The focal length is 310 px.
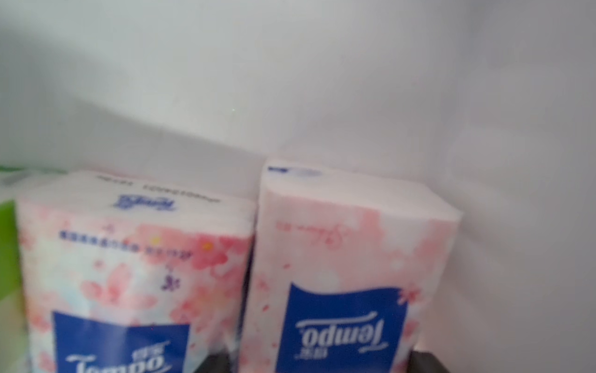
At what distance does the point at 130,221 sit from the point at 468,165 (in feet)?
0.322

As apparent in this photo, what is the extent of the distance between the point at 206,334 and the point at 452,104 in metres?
0.099

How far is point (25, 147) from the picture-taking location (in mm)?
93

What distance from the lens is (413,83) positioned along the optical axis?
101mm

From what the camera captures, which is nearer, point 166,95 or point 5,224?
point 5,224

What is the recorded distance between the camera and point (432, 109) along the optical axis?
104 millimetres

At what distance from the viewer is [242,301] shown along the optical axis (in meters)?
0.083

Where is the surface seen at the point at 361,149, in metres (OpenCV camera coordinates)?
(0.021, -0.011, 0.104)

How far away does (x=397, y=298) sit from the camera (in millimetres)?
82

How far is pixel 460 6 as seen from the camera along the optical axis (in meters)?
0.096

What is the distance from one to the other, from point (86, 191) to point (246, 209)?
0.041 meters

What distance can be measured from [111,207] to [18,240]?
0.073 ft

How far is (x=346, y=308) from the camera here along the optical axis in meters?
0.081

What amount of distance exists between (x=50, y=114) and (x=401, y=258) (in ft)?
0.346

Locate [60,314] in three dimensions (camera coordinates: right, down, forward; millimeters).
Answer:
(-57, 29, 75)

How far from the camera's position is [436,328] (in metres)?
0.101

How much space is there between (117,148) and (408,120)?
92 millimetres

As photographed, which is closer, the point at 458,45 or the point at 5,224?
the point at 5,224

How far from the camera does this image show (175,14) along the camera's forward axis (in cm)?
8.9

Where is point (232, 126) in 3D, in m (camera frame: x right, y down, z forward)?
(-0.020, -0.017, 0.098)
